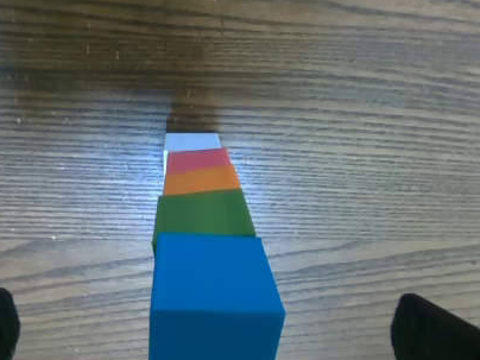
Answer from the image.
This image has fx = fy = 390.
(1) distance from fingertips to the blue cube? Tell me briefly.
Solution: 0.019 metres.
